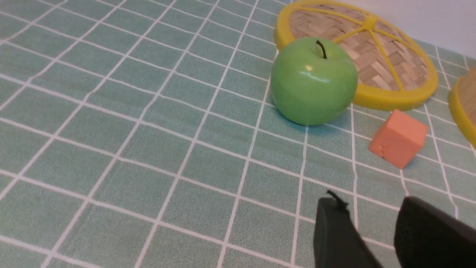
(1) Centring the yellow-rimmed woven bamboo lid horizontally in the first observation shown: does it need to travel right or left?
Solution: left
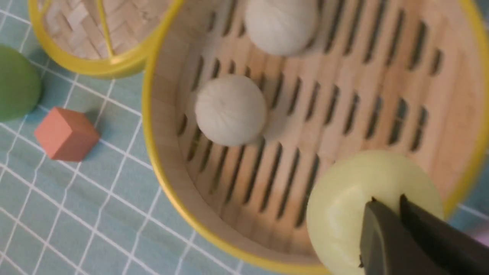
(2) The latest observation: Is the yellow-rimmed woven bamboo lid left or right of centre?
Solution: left
